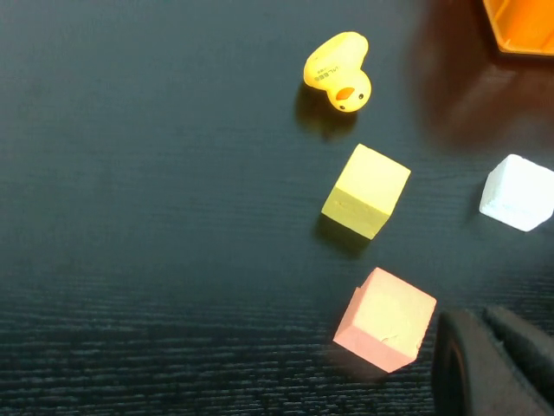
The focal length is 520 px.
### Which is farther out, point x=197, y=142 or the pink cube near x=385, y=320?
point x=197, y=142

### Report the point-to-point distance between the pink cube near x=385, y=320 and point x=27, y=346.
around 18.5 cm

### Compute the depth of point x=317, y=265 in camera coordinates.
around 31.8 cm

### I want to know how far point x=518, y=101 is from the camera.
around 40.9 cm

### How far into the scene is point x=477, y=35, counting from the camera?
around 43.7 cm

### Looking at this photo, what's the depth of point x=27, y=346?
around 27.3 cm

### How far is point x=490, y=210 from where the picture was taken?
around 34.8 cm

### distance camera point x=274, y=369
around 28.6 cm

